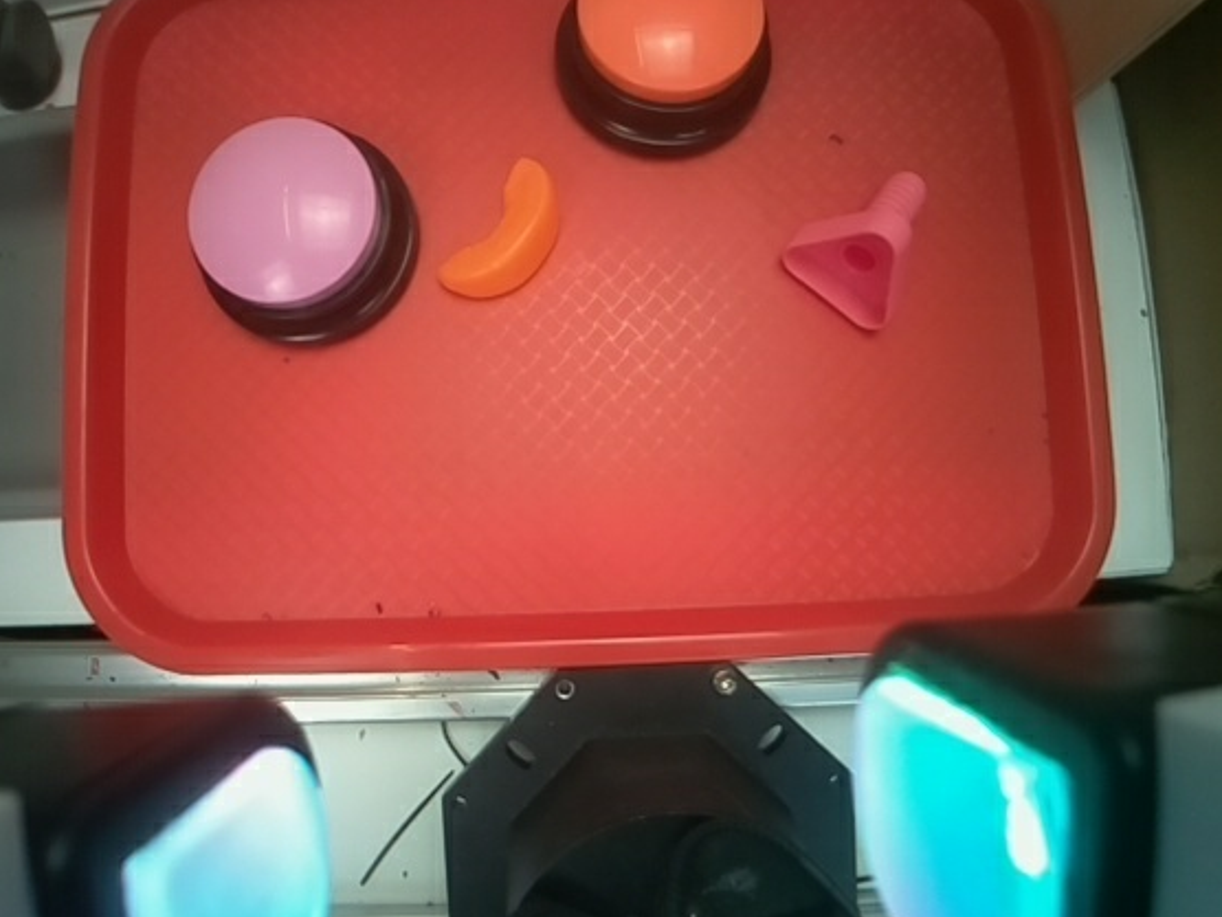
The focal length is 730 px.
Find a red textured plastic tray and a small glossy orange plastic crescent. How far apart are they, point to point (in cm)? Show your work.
Red textured plastic tray: pixel (587, 513), depth ≈ 28.4 cm
Small glossy orange plastic crescent: pixel (506, 231), depth ≈ 27.9 cm
Offset across the image ≈ 11.3 cm
Depth offset = 28.4 − 27.9 = 0.5 cm
Total distance = √(offset across the image² + depth offset²) = √(11.3² + 0.5²) = 11.3 cm
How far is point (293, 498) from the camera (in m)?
0.28
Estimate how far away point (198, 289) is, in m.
0.28
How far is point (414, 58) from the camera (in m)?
0.29
